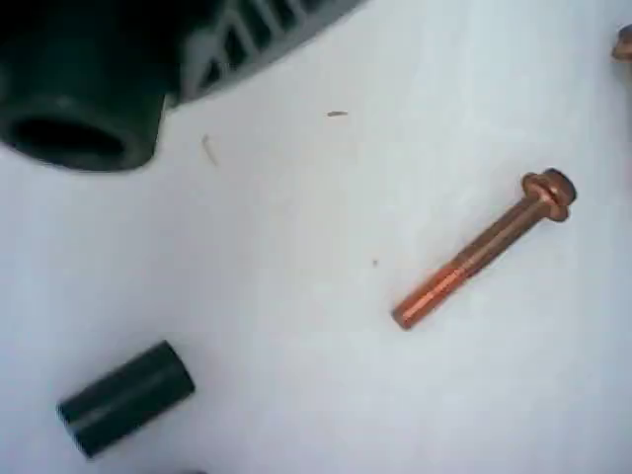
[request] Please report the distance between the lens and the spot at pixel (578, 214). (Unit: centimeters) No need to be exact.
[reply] Close to 25 cm.
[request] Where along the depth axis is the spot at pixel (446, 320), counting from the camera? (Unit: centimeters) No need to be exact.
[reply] Its depth is about 26 cm.
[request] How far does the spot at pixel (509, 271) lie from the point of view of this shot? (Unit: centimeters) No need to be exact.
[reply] I'd estimate 26 cm.
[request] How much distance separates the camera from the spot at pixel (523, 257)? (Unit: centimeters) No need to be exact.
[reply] 26 cm from the camera.
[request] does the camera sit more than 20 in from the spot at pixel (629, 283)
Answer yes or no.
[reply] no
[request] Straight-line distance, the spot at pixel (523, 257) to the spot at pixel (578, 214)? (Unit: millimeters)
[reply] I get 37 mm.
